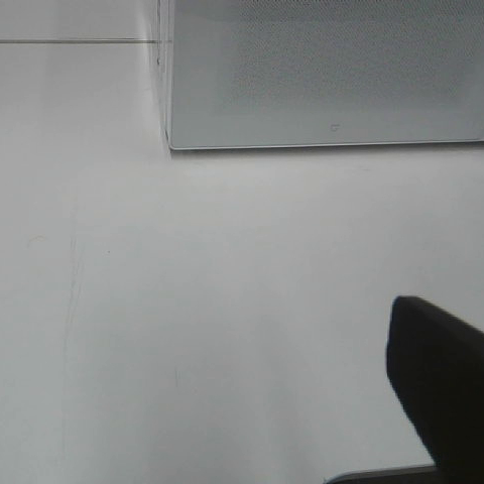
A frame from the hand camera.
* **range to the microwave at pixel (256, 73) from gripper tips:** 382 millimeters
